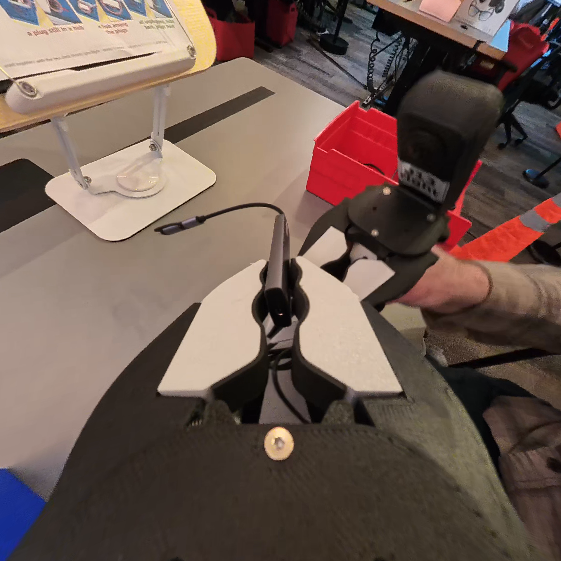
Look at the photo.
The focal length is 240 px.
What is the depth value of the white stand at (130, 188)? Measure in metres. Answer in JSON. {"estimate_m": 0.384}
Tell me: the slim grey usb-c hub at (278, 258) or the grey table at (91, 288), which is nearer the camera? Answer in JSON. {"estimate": "slim grey usb-c hub"}
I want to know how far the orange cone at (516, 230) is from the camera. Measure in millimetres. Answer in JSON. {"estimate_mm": 1120}
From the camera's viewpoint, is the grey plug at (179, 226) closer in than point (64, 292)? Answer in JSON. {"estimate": false}
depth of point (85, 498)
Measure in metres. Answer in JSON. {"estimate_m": 0.044}
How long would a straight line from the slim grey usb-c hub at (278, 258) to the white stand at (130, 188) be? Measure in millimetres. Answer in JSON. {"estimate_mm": 385}
